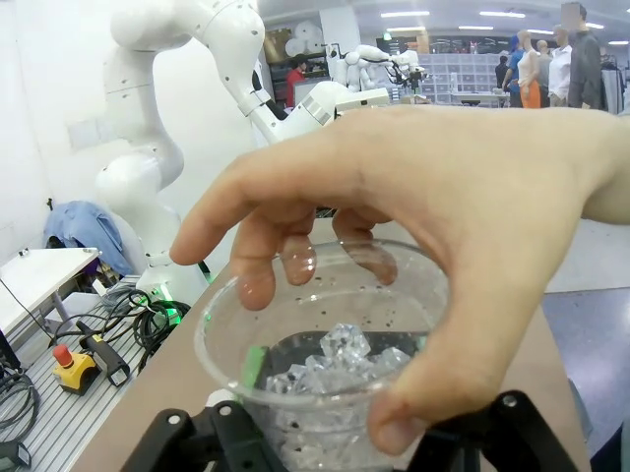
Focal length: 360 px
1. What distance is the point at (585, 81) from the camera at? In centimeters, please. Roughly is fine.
Around 178 cm.
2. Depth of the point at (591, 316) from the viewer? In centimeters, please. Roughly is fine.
Around 145 cm.
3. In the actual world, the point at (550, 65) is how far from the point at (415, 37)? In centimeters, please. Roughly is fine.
Around 281 cm.
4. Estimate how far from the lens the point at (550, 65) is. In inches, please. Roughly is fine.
Around 101 in.
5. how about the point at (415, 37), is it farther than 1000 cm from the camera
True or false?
False.
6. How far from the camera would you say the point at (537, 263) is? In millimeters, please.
Around 76 mm.
